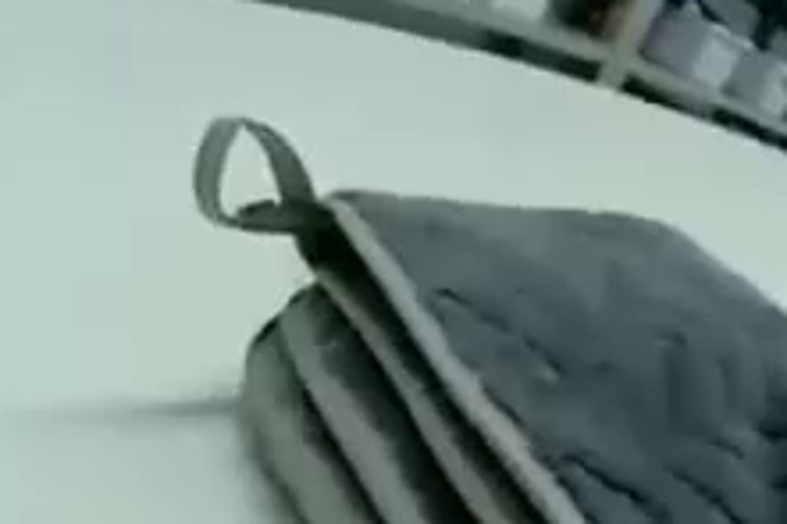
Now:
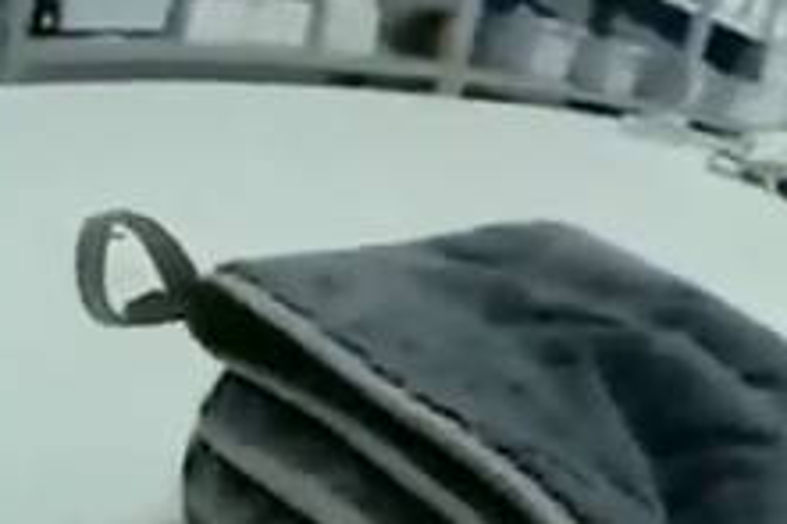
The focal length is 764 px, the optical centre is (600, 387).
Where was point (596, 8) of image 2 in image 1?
[760, 21]
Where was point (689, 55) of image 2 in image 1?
out of view
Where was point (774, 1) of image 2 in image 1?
out of view
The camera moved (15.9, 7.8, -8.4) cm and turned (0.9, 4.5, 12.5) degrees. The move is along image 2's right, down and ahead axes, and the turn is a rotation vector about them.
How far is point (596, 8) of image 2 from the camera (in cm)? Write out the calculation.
In image 1: (760, 21)
Lens distortion: too large to triangulate
Depth ≈ 401.2 cm
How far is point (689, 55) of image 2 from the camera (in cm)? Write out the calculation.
In image 1: out of view, so can't triangulate
Depth ≈ 370.2 cm
